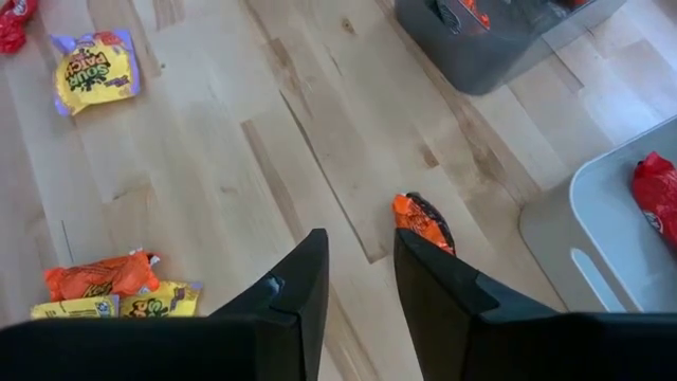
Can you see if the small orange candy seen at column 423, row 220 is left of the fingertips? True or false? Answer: False.
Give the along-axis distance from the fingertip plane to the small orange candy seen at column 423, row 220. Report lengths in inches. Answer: 5.2
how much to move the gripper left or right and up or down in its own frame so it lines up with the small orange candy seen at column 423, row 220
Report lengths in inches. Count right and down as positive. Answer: (2.1, 2.2)
